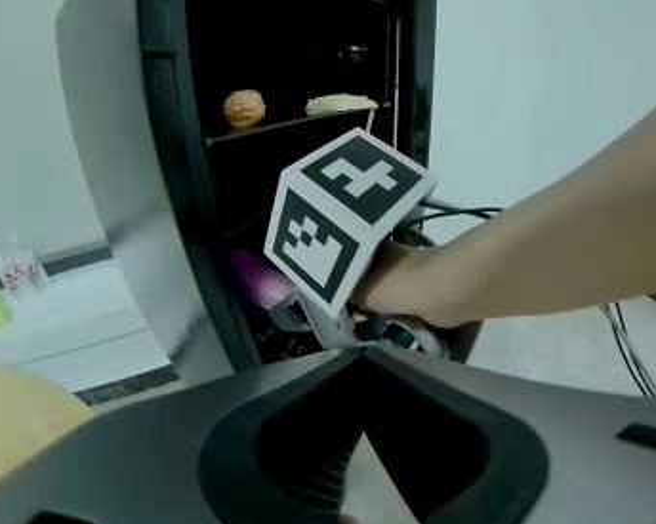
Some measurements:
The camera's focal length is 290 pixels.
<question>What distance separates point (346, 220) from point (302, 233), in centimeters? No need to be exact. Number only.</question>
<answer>3</answer>
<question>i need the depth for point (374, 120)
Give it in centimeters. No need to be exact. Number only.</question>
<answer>40</answer>
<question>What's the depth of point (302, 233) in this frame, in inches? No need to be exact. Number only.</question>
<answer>6</answer>
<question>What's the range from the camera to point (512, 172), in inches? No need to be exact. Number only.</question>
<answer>52</answer>
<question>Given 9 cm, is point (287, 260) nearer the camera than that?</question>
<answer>No.</answer>
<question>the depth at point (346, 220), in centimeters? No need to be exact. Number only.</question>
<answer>13</answer>
